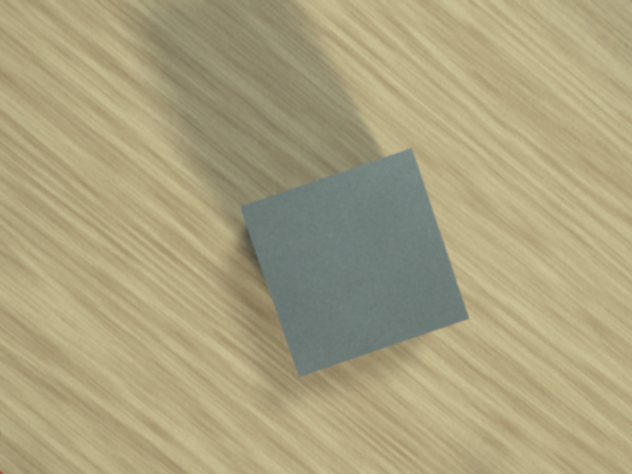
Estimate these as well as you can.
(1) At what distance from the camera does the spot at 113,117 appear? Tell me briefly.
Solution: Roughly 18 centimetres from the viewpoint.
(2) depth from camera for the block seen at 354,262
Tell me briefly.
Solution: 14 centimetres.
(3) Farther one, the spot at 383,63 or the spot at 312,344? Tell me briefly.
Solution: Looks like the spot at 383,63.
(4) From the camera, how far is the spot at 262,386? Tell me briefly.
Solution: Depth: 18 centimetres.
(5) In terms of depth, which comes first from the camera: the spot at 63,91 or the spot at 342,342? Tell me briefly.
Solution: The spot at 342,342, I think.
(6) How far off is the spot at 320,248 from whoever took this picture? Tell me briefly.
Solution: About 14 centimetres from the camera.
